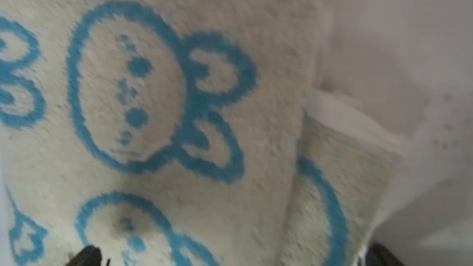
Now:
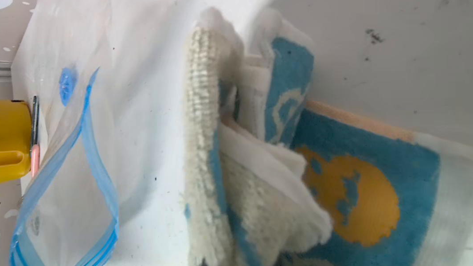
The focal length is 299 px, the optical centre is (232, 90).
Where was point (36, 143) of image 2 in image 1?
out of view
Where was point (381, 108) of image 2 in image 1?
out of view
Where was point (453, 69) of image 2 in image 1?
out of view
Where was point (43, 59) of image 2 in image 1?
out of view
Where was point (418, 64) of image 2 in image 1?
out of view
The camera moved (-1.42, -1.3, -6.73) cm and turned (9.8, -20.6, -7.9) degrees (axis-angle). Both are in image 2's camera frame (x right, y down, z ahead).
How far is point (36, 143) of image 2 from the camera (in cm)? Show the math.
Match in image 1: out of view, so can't triangulate
Depth ~ 59.1 cm
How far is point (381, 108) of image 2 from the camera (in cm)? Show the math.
Match in image 1: out of view, so can't triangulate
Depth ~ 14.1 cm
